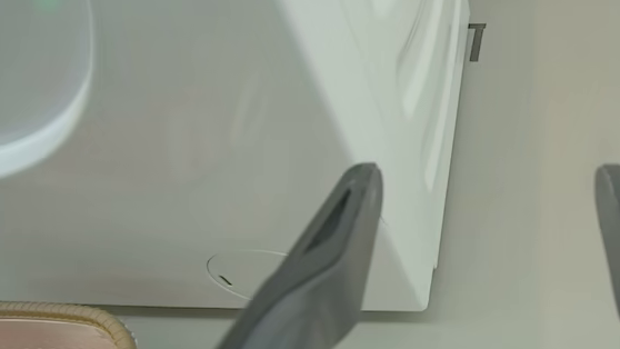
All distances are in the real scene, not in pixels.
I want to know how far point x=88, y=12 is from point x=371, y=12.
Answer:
165 millimetres
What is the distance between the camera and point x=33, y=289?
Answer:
605 millimetres
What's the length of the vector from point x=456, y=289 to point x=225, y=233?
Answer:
234 millimetres
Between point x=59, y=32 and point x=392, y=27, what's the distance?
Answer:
211 millimetres
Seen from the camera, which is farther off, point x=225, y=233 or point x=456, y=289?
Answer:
Point x=456, y=289
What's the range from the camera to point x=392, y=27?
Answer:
416 millimetres
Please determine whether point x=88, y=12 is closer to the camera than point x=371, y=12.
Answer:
Yep
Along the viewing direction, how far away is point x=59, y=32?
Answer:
334 millimetres
